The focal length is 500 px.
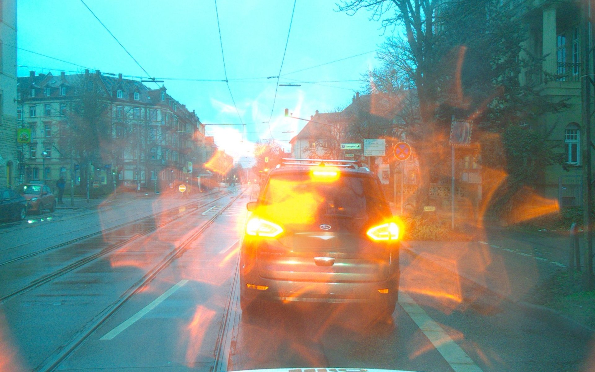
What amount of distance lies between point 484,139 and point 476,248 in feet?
19.2

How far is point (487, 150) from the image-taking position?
1718 cm

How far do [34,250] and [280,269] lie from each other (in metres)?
8.86

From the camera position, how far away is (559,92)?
21.8 m

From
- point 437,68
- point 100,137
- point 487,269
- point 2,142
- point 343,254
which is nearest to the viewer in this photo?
point 343,254

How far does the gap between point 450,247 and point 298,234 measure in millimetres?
8444

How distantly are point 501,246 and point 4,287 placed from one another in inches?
418

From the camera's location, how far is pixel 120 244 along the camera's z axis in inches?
492

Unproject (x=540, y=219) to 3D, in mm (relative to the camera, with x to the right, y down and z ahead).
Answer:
(7860, 1158, 16522)

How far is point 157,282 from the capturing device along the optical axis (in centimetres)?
773

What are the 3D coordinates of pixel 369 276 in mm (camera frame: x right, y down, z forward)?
(688, 902, 5089)

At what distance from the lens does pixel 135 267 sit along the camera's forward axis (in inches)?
361

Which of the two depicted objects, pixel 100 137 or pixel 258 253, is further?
pixel 100 137

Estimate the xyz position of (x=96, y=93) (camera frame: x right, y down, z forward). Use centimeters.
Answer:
(-2274, -940, 5538)

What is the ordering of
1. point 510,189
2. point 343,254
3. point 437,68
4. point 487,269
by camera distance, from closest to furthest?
point 343,254, point 487,269, point 510,189, point 437,68

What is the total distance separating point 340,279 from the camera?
16.7ft

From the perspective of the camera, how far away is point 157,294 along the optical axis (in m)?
6.92

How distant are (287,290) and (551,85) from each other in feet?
67.7

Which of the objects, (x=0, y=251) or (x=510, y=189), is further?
(x=510, y=189)

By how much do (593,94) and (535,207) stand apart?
47.1 ft

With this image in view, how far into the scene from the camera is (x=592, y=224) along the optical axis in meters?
6.58

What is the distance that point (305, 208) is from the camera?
5.21 m

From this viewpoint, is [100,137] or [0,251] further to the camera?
[100,137]
